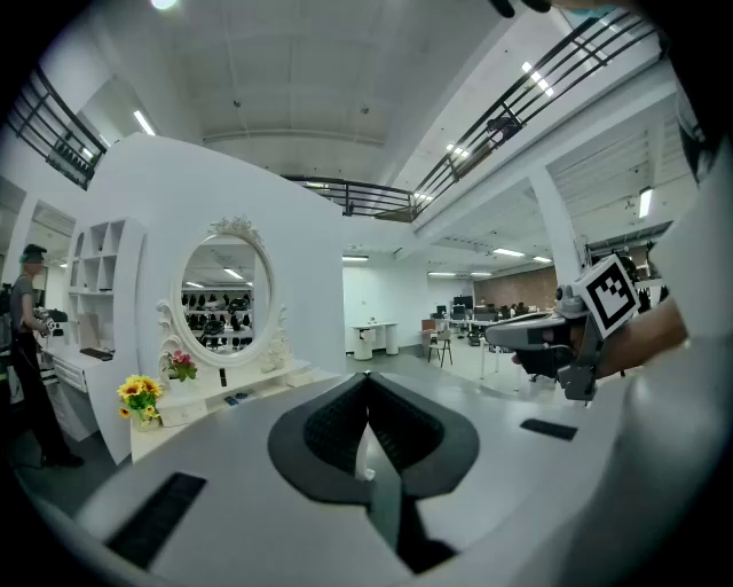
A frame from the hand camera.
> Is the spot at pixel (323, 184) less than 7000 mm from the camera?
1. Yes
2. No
1
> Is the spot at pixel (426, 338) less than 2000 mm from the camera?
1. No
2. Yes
1
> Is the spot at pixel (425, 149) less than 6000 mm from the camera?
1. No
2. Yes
2
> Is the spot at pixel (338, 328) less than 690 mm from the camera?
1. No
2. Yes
1
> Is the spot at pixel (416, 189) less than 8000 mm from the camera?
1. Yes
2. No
1
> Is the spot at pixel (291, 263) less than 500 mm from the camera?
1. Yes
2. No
2
